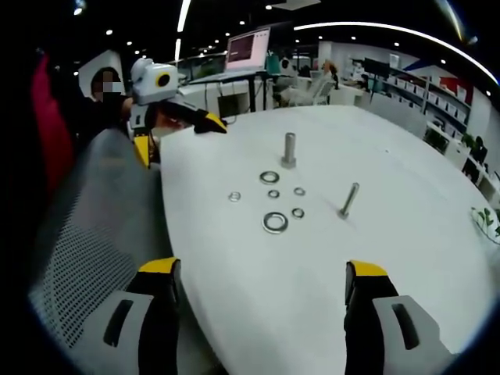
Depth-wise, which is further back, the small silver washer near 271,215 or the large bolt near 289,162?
the large bolt

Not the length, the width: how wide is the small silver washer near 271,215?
0.034 metres

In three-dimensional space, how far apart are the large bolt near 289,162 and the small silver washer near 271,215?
0.126 metres

